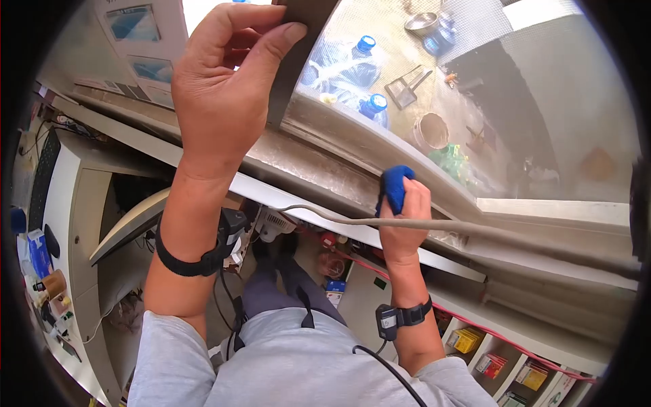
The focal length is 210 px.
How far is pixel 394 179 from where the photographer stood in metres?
0.320

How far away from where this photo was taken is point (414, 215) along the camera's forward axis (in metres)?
0.292

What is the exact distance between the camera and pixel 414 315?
31.1 cm

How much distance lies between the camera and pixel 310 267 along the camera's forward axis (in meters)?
1.387

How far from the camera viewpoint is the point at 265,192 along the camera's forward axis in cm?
45.7

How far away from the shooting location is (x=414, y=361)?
28.1cm

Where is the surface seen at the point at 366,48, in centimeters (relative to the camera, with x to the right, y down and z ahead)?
(13.8, -57.8, 57.9)

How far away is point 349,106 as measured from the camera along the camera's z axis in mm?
619

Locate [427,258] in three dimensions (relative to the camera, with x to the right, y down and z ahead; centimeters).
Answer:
(34.6, 17.0, 65.2)

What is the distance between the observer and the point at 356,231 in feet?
1.682

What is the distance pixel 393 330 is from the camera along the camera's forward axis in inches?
12.39
